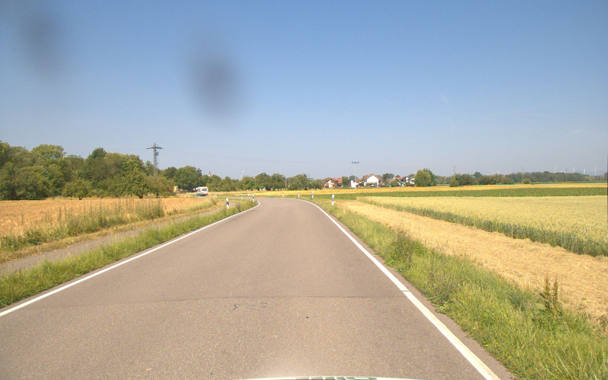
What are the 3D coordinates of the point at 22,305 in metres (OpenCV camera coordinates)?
(-4.06, 1.60, 7.27)

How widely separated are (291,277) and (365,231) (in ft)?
23.0

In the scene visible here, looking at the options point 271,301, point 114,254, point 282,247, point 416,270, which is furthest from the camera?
point 282,247

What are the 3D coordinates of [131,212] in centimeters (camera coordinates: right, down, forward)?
(-991, 138, 2853)

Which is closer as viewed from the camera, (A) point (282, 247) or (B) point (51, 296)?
(B) point (51, 296)

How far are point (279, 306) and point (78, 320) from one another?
2.48 meters

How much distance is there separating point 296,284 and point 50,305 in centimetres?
360

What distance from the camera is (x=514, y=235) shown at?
67.4 ft

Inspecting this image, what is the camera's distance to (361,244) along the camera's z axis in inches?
554

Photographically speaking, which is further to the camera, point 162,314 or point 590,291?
point 590,291

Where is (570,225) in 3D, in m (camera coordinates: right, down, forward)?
(9.03, 1.27, 17.67)

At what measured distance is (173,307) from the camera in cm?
668

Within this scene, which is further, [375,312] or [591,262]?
[591,262]

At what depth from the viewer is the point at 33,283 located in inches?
340

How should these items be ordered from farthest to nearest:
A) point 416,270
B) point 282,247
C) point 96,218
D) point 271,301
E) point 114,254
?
point 96,218
point 282,247
point 114,254
point 416,270
point 271,301

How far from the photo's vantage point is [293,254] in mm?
11741

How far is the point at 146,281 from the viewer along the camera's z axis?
8669 mm

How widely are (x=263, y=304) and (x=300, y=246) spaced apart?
6.69 meters

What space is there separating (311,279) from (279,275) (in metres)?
0.66

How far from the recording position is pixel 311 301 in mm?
6969

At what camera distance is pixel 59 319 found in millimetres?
6305

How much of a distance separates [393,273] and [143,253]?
23.6ft

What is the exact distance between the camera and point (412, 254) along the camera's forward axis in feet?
34.4
